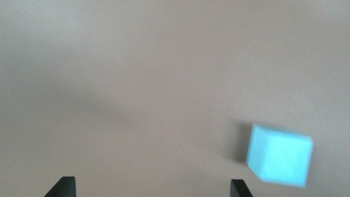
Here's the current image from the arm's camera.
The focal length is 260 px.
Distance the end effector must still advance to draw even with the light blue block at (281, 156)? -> about 0.171m
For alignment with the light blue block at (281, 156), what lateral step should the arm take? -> right by 0.154m
